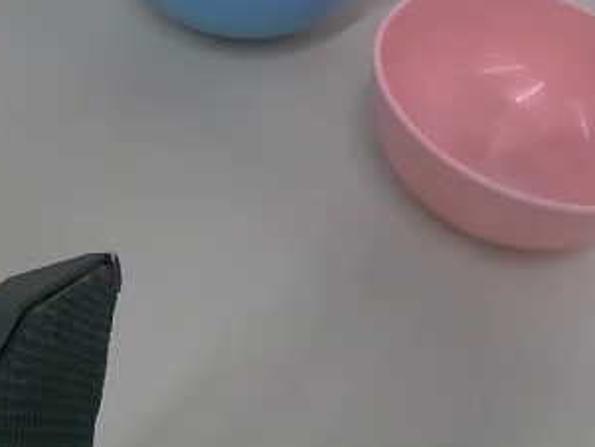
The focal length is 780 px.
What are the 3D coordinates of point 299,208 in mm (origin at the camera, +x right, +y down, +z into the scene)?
(1, -6, 308)

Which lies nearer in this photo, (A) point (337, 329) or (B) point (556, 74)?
(A) point (337, 329)

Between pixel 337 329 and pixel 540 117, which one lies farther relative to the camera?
pixel 540 117

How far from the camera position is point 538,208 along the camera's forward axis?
0.27 m

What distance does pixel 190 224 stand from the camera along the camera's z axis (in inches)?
11.59

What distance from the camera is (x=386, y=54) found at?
310 millimetres

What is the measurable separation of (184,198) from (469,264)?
11.3 centimetres

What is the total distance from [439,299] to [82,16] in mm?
205

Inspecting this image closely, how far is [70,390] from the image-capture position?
86 mm

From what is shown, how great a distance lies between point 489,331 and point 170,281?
0.381 feet

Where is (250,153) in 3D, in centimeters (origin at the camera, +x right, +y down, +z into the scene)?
(-1.9, -2.9, 32.0)

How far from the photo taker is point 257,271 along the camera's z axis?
11.26 inches

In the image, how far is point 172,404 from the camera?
0.25 meters

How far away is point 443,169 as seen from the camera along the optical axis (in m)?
0.28

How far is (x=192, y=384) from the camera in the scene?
10.10 inches

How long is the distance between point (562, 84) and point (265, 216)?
158mm

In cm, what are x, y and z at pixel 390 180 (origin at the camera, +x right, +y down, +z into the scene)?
(3.9, -1.8, 32.4)

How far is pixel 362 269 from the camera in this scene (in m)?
0.29

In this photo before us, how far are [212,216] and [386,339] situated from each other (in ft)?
0.26

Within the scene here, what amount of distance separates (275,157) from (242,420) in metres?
0.11
